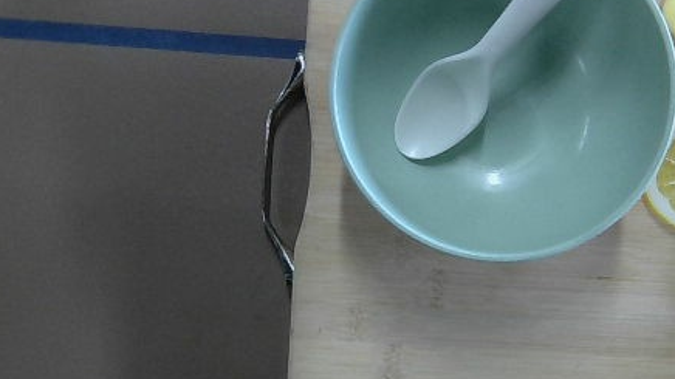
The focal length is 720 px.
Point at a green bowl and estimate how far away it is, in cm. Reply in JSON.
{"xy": [565, 152], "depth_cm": 32.5}
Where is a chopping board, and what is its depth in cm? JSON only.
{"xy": [589, 336], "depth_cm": 35.7}
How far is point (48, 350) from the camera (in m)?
0.363
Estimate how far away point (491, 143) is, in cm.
33.7
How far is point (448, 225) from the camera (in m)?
0.306
